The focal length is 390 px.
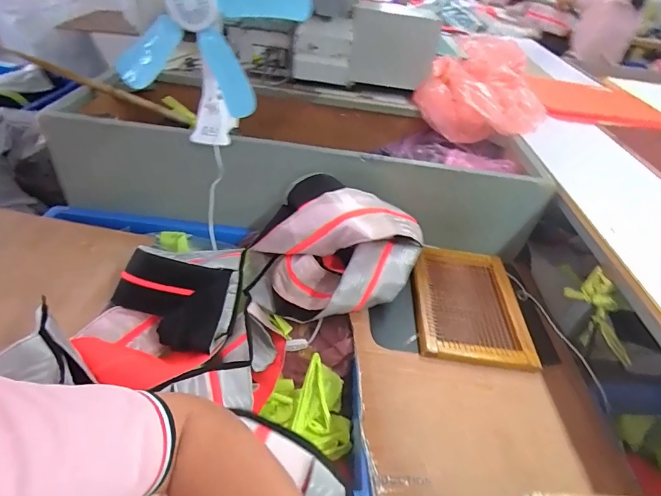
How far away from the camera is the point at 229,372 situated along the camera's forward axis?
2.418ft

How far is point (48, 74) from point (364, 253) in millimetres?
1470

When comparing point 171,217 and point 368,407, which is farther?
point 171,217

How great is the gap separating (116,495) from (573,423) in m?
0.770

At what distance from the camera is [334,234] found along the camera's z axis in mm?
799

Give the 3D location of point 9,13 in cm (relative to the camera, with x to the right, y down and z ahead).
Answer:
(-118.6, -86.7, 143.8)

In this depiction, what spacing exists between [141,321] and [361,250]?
0.469 m

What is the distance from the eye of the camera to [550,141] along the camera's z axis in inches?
41.28

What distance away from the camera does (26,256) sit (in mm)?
861

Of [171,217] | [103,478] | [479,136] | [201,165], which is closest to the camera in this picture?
[103,478]

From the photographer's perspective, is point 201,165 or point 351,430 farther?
point 201,165

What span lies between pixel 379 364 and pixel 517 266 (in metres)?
0.526

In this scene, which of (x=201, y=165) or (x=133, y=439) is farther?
(x=201, y=165)

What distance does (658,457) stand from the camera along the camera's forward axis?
79.7 cm

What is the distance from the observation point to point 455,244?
1.010m

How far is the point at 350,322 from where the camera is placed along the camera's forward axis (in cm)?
82.4

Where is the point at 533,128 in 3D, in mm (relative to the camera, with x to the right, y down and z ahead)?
(582, -344, 1115)

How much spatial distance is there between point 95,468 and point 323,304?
0.637 metres

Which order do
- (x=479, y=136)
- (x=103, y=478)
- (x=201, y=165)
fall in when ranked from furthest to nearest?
(x=479, y=136) → (x=201, y=165) → (x=103, y=478)

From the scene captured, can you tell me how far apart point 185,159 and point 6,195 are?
0.622m

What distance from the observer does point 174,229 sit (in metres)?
0.977

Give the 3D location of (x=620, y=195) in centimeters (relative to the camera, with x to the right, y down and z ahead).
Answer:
(64.7, -11.7, 86.9)

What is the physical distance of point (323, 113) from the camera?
3.658 ft
